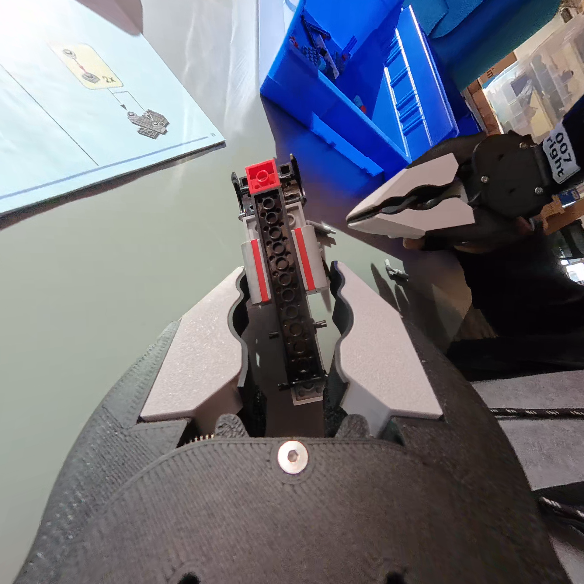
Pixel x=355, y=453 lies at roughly 0.051 m from the camera.
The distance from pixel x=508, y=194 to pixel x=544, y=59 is 1.642 m.
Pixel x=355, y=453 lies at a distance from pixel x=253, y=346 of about 0.111 m.
